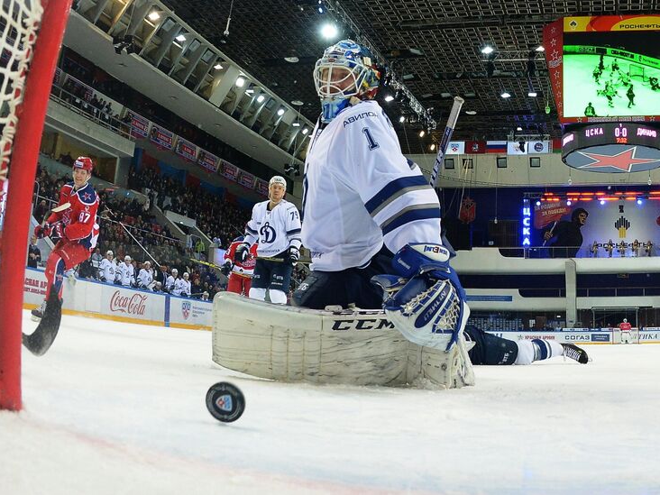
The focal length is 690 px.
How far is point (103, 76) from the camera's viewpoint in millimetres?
16262

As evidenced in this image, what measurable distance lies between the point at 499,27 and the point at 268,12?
4816 millimetres

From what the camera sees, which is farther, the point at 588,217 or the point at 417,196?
the point at 588,217

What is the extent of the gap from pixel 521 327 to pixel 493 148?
6112mm

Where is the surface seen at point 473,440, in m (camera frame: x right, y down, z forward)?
(0.26, 0.34, 1.23)

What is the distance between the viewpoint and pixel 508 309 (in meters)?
24.9

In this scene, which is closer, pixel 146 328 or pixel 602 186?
pixel 146 328

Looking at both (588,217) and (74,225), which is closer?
(74,225)

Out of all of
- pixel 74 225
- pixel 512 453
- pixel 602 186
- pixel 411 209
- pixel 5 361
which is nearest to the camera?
pixel 5 361

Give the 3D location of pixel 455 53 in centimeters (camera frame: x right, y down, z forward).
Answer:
(294, -454, 1617)

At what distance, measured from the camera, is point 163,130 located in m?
18.1

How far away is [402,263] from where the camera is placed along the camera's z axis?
6.25 ft

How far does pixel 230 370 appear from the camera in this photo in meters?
2.54

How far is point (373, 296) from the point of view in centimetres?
256

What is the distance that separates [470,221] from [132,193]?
1341cm

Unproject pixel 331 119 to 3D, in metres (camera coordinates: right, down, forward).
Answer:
(0.00, -0.47, 2.53)

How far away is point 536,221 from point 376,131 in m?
24.0

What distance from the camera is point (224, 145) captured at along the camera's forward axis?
70.3 feet

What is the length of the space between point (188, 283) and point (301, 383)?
11.7 meters

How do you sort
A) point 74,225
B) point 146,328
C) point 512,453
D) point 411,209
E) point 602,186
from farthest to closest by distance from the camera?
point 602,186
point 146,328
point 74,225
point 411,209
point 512,453

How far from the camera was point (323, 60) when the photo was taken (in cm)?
253

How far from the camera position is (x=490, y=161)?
2475 cm

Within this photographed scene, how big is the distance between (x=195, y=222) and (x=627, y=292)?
15.0 meters
